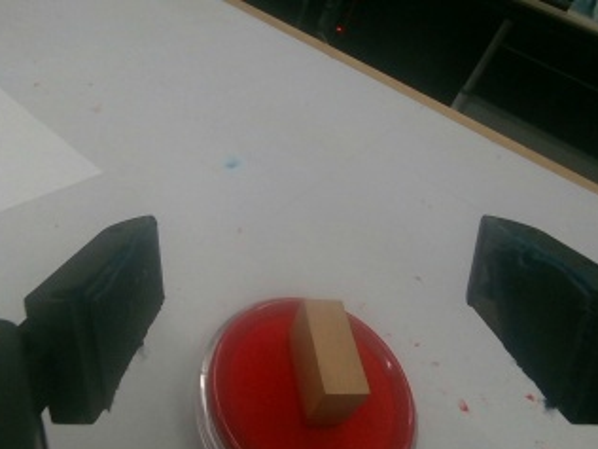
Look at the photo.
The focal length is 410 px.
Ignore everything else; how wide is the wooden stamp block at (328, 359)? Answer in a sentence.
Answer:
The span of the wooden stamp block at (328, 359) from edge to edge is 2 cm.
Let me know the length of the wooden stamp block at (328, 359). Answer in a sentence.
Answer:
Tip to tip, the wooden stamp block at (328, 359) measures about 4 cm.
